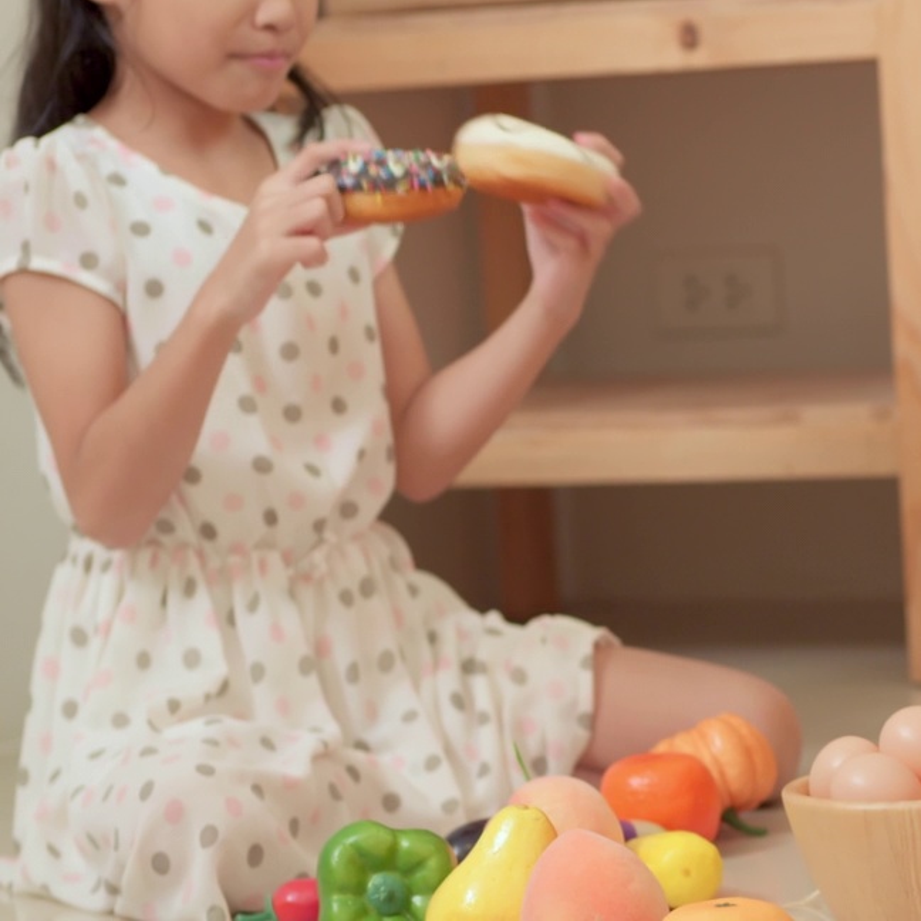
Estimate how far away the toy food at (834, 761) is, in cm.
189.5
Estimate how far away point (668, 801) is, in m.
2.09
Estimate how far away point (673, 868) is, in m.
1.96
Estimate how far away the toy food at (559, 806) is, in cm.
192.5
